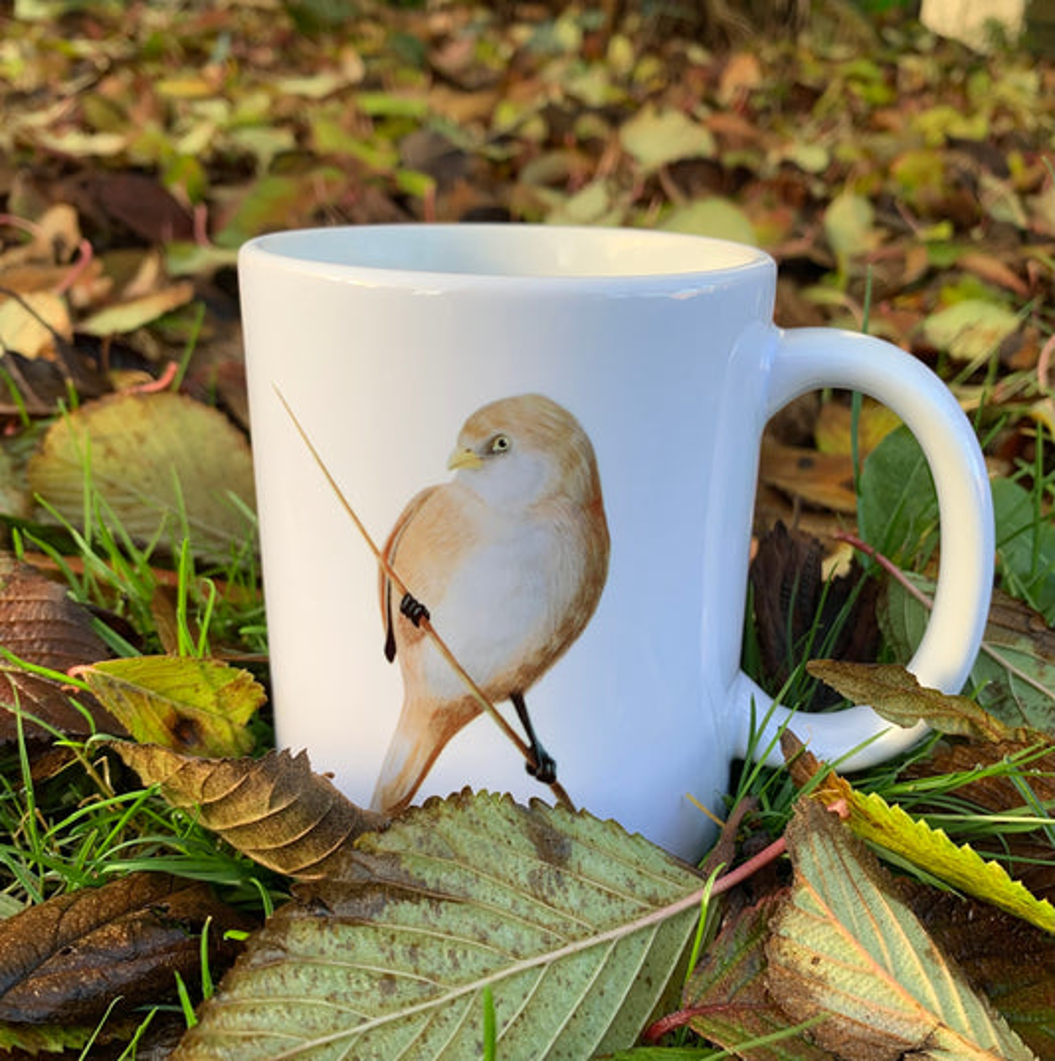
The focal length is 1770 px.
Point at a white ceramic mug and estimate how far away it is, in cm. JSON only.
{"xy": [549, 505], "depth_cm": 24.9}
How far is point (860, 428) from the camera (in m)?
0.385
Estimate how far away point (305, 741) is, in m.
0.273
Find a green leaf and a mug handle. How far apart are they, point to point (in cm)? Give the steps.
Green leaf: at (462, 939), depth ≈ 23.7 cm
Mug handle: at (957, 539), depth ≈ 26.5 cm
Difference across the image ≈ 9.1 cm
Depth difference = 26.5 − 23.7 = 2.8 cm
Straight-line distance = √(difference across the image² + depth difference²) = √(9.1² + 2.8²) = 9.5 cm
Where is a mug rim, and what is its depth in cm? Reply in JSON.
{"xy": [511, 250], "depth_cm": 31.1}
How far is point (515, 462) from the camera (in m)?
0.246
